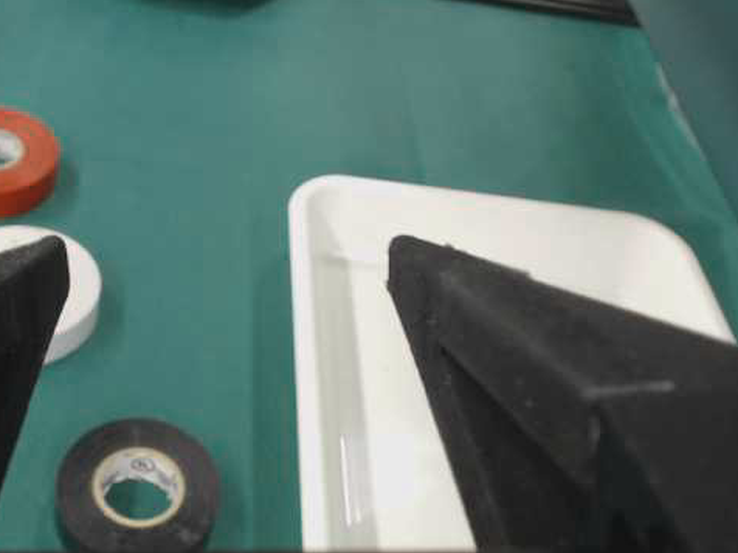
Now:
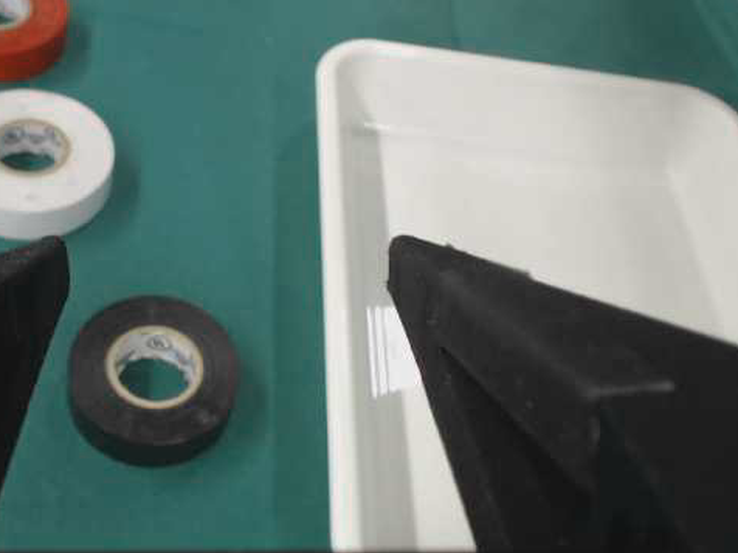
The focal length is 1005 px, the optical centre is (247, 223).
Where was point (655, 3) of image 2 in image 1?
[605, 138]
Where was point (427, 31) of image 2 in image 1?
[393, 167]
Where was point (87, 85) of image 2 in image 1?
[75, 221]
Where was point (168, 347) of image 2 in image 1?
[151, 468]
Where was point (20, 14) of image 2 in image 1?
[14, 156]
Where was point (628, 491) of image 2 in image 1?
on the gripper
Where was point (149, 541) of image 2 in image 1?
out of view
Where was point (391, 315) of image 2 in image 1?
[364, 435]
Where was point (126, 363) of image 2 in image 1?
[111, 484]
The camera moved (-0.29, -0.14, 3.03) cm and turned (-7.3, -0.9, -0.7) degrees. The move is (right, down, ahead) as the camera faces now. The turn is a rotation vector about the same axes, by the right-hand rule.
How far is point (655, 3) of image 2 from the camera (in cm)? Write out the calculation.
Match in image 1: (605, 138)
Lens distortion: small
Without the rotation = (605, 138) rotated by (7.3, 0.9, 0.7) degrees = (632, 11)
Shift in x = 632 - 655 = -23 px
Pixels from centre = 632 - 247 = 385 px
Depth = (focal length * move right - pixels from centre * move ahead) / shift = (1005 * (-0.29) - 385 * 3.03) / (-23) = (-291.45 - 1166.55) / (-23) = -1458 / (-23) = 63.4 cm
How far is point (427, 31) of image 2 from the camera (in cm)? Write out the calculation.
Match in image 1: (393, 167)
Lens distortion: small
Without the rotation = (393, 167) rotated by (7.3, 0.9, 0.7) degrees = (413, 39)
Shift in x = 413 - 427 = -14 px
Pixels from centre = 413 - 247 = 166 px
Depth = (focal length * move right - pixels from centre * move ahead) / shift = (1005 * (-0.29) - 166 * 3.03) / (-14) = (-291.45 - 502.98) / (-14) = -794.43 / (-14) = 56.7 cm
